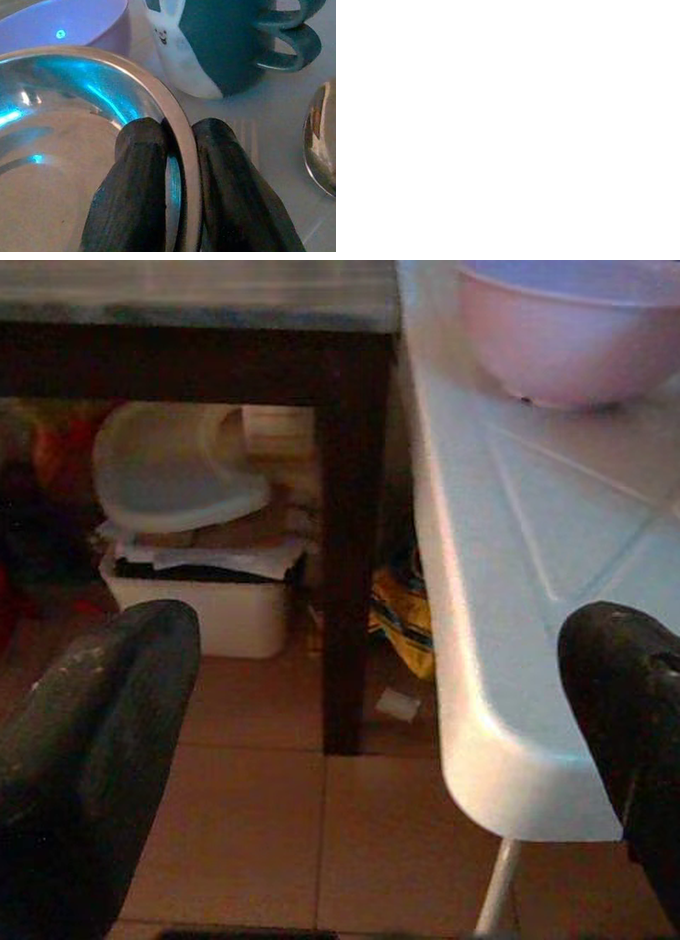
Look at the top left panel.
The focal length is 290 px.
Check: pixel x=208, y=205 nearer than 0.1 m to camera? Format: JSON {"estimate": true}
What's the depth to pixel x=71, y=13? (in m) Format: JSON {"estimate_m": 0.245}
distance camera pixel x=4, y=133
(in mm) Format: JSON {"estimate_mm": 153}
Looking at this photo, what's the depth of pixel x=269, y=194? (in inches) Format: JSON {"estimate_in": 2.6}
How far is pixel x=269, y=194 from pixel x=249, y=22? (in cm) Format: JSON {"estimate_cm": 10.9}
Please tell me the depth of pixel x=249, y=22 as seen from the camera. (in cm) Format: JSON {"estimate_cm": 14.8}
